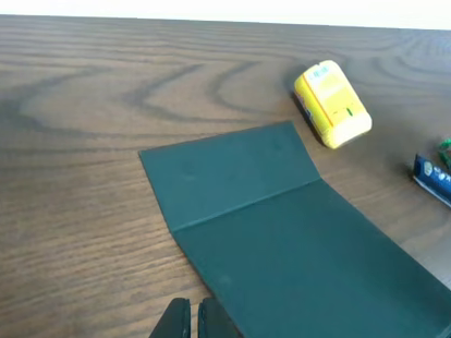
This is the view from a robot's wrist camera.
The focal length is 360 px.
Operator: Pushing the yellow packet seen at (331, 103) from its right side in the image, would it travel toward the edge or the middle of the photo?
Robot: the middle
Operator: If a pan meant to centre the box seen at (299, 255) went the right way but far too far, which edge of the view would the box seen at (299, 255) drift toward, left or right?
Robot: left
